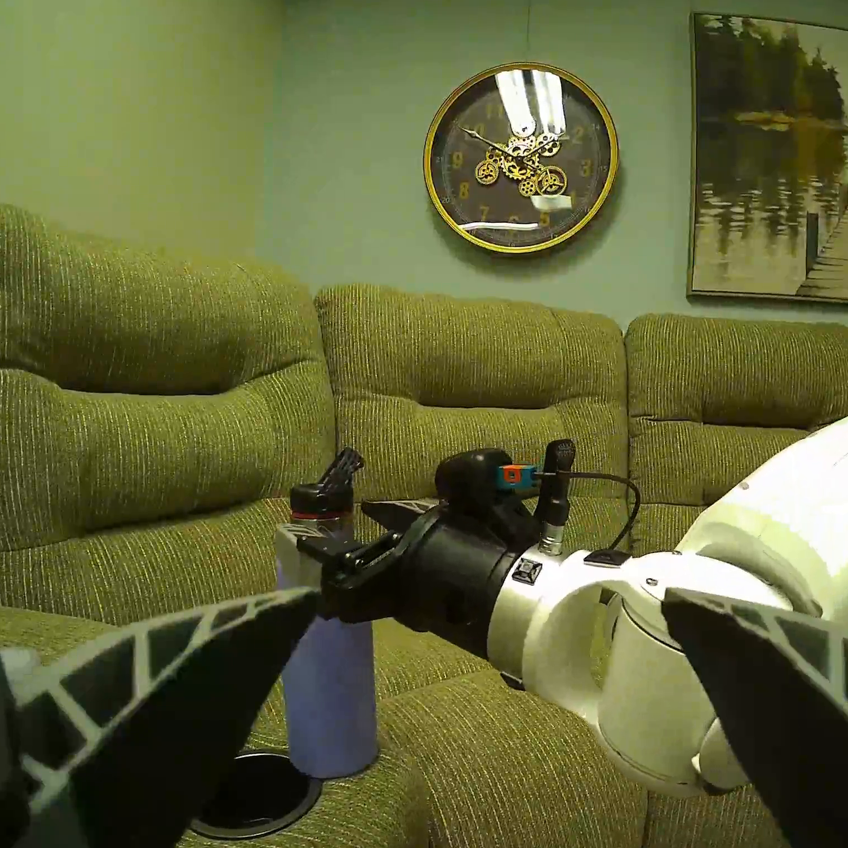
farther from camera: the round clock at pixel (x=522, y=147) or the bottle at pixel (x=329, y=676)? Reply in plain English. Of the pair the round clock at pixel (x=522, y=147) and the bottle at pixel (x=329, y=676), the one farther out is the round clock.
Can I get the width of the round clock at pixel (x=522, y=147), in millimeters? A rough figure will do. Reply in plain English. The width of the round clock at pixel (x=522, y=147) is 585 millimeters.
